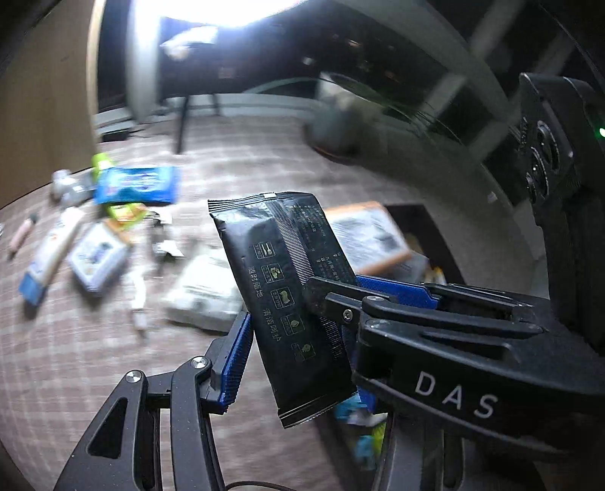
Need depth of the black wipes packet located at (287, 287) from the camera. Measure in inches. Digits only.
4.9
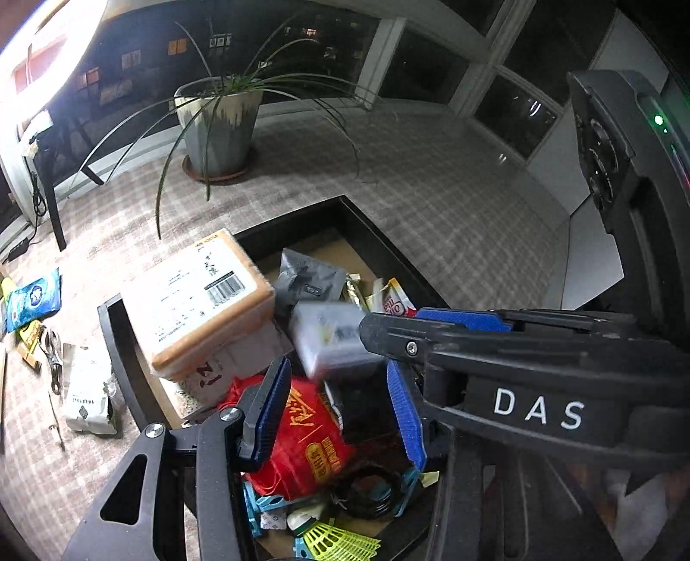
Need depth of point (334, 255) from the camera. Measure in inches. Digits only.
13.1
